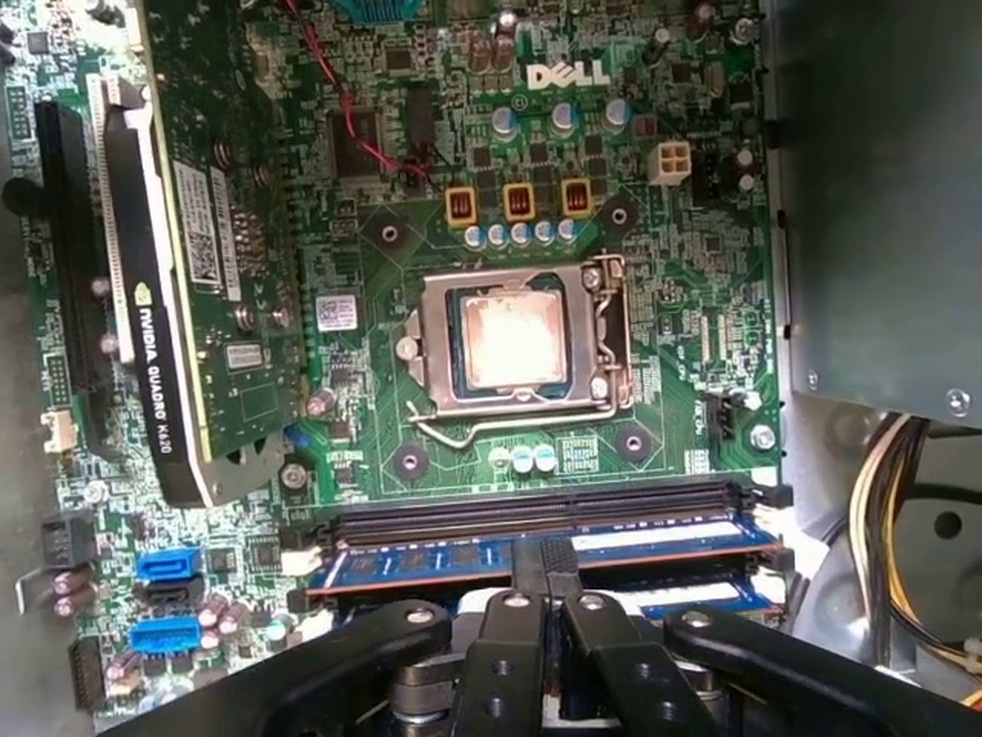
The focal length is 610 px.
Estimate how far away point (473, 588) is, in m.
0.182
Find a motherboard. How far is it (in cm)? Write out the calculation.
Pixel: (445, 257)
Endpoints: (39, 359), (774, 327)
Size in the image = √((774 − 39)² + (359 − 327)²) = 736 px
Physical size ≈ 24.4 cm
Depth = focal length × physical size / size in the image = 610 × 24.4 / 736 = 20.2 cm
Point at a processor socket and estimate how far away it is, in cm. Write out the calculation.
Pixel: (499, 341)
Endpoints: (405, 361), (626, 336)
Size in the image = √((626 − 405)² + (361 − 336)²) = 222 px
Physical size ≈ 7.3 cm
Depth = focal length × physical size / size in the image = 610 × 7.3 / 222 = 20.1 cm
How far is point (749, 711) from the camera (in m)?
0.098
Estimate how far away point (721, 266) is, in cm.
19.9
